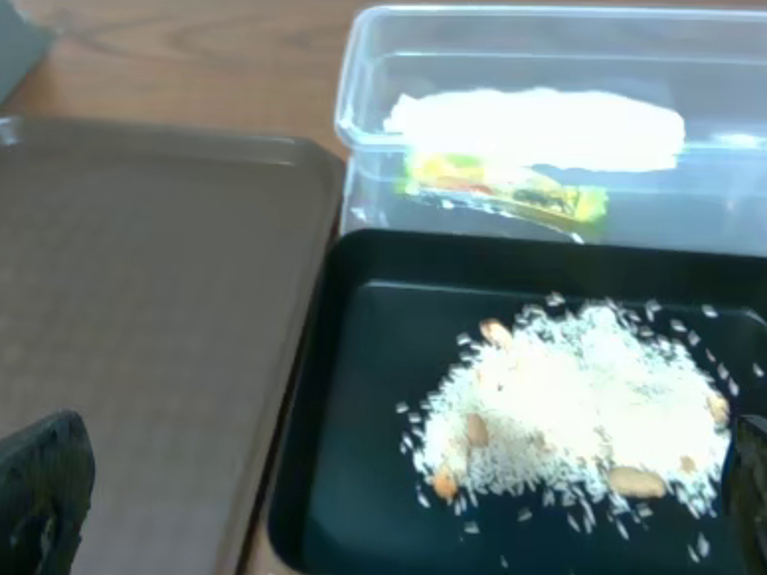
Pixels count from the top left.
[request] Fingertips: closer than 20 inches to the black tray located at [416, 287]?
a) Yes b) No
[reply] a
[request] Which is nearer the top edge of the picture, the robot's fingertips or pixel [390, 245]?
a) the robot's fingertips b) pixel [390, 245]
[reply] b
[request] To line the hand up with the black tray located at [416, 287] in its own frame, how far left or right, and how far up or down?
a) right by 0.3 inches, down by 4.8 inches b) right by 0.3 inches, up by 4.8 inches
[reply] a
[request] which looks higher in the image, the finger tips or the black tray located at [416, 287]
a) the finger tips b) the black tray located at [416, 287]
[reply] b
